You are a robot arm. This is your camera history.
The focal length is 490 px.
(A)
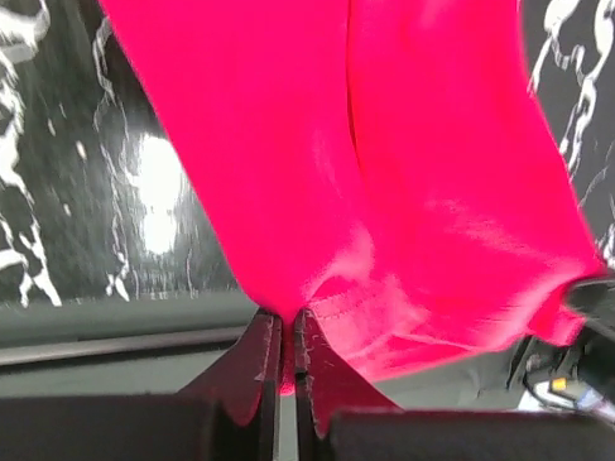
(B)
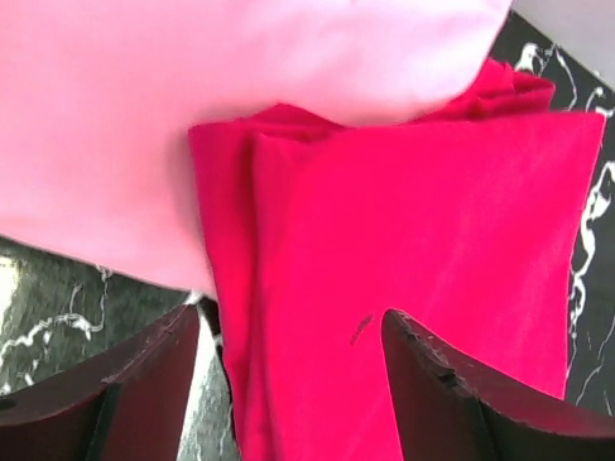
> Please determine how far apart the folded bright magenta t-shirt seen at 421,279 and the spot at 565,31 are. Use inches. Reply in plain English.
It's about 7.8 in.
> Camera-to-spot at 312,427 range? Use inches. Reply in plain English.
The spot at 312,427 sits about 9.4 in away.
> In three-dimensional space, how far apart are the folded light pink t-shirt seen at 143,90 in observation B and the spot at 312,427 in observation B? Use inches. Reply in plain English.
It comes to 6.8 in.
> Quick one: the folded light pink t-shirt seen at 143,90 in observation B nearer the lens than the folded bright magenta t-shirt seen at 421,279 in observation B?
yep
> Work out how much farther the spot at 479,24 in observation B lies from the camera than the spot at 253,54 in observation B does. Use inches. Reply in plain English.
1.6 in.
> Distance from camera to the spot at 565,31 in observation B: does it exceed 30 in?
nope
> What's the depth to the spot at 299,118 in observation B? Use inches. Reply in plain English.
It's 9.0 in away.
